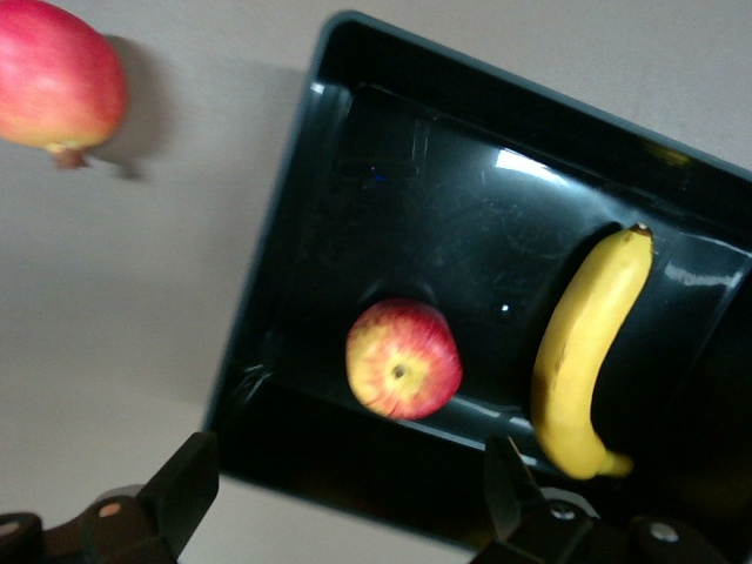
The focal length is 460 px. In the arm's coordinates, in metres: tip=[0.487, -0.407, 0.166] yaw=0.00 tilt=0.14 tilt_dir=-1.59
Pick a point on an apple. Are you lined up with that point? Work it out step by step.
Apple: pixel (403, 364)
Spot straight below the gripper: (362, 354)
Gap right in the image ≈ 0.024 m
Gap up in the image ≈ -0.005 m
Image right, in the arm's axes = (cos(yaw), sin(yaw)) = (cos(0.00), sin(0.00)) = (1.000, 0.000)
Image up, in the arm's axes = (-sin(yaw), cos(yaw)) = (0.000, 1.000)
Move = gap right × image right + gap up × image up = 0.024 × (1.000, 0.000) + (-0.005) × (0.000, 1.000) = (0.024, -0.005) m
Goal = tip + move = (0.487, -0.407) + (0.024, -0.005) = (0.511, -0.412) m
Length of the move = √(0.024² + (-0.005)²) = 0.025 m
Lined up (within 0.02 m)? 0.025 ≥ 0.02, so no
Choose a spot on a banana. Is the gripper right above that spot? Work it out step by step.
Banana: pixel (599, 299)
Spot straight below the gripper: (362, 354)
Gap right in the image ≈ 0.148 m
Gap up in the image ≈ 0.023 m
Image right, in the arm's axes = (cos(yaw), sin(yaw)) = (cos(0.00), sin(0.00)) = (1.000, 0.000)
Image up, in the arm's axes = (-sin(yaw), cos(yaw)) = (0.000, 1.000)
Move = gap right × image right + gap up × image up = 0.148 × (1.000, 0.000) + 0.023 × (0.000, 1.000) = (0.148, 0.023) m
Goal = tip + move = (0.487, -0.407) + (0.148, 0.023) = (0.635, -0.384) m
Length of the move = √(0.148² + 0.023²) = 0.150 m
Lined up (within 0.02 m)? 0.150 ≥ 0.02, so no
